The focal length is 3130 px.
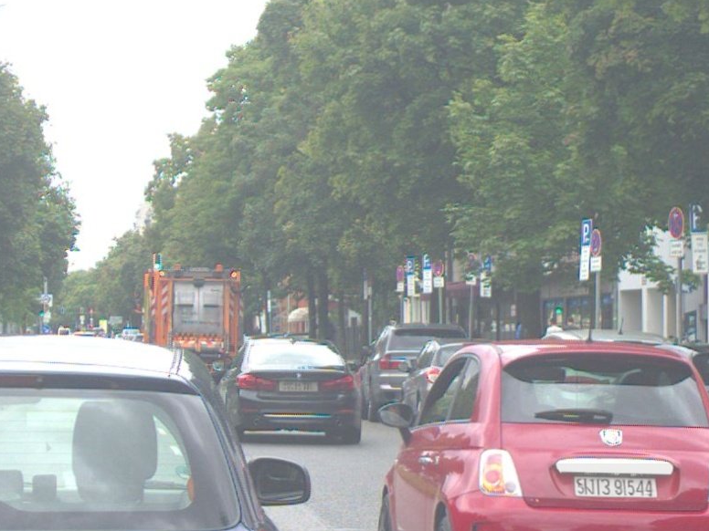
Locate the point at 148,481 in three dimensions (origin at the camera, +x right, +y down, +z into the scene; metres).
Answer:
(-0.48, 0.50, 7.30)

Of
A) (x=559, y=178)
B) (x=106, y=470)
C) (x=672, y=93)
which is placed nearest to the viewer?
(x=106, y=470)

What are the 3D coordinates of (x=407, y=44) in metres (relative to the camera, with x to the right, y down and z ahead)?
(0.97, -4.08, 58.42)

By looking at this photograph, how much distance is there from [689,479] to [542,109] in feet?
122

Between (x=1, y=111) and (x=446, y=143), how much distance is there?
15716 mm

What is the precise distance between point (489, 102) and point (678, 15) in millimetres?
13764

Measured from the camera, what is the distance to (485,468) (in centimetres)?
1568

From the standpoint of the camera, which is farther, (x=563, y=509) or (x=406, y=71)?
(x=406, y=71)

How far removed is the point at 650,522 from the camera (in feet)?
48.2

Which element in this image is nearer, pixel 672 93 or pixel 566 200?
pixel 672 93

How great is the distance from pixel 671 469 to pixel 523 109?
38357 millimetres

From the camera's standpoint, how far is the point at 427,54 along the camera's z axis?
5751cm

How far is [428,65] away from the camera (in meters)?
58.1

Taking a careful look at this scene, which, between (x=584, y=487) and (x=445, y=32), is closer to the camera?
(x=584, y=487)

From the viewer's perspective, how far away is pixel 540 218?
5245 centimetres

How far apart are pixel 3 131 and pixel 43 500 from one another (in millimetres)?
67138

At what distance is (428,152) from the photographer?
191 feet

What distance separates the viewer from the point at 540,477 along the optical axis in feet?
48.7

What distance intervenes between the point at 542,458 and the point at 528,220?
1496 inches

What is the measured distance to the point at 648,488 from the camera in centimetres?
1491

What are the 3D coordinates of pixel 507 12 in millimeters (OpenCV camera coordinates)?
(2746, -4545, 56988)

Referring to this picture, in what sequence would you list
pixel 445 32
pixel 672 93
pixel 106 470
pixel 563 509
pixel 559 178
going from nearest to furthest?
pixel 106 470, pixel 563 509, pixel 672 93, pixel 559 178, pixel 445 32

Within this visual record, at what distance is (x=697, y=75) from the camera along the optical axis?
38.3 meters
